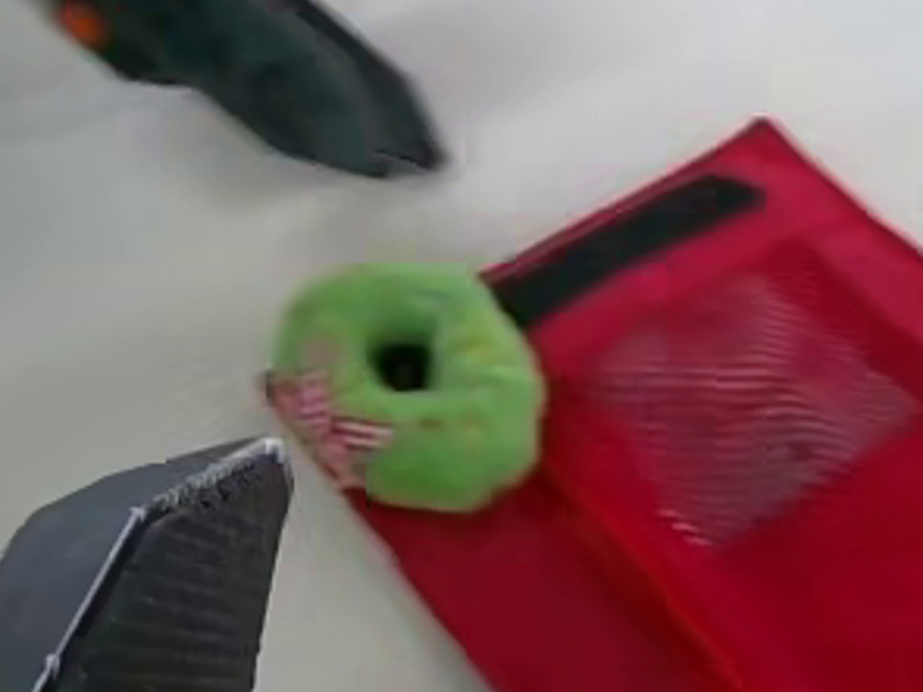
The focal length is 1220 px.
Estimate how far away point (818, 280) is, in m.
0.350
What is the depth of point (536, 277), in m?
0.347
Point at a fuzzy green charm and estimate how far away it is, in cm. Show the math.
Location: (411, 383)
Edge pixels: (275, 369), (542, 400)
Size in the image = √((542 − 275)² + (400 − 369)²) = 269 px
Actual size ≈ 6.9 cm
Distance = focal length × actual size / size in the image = 1220 × 6.9 / 269 = 31.3 cm
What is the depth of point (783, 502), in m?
0.306
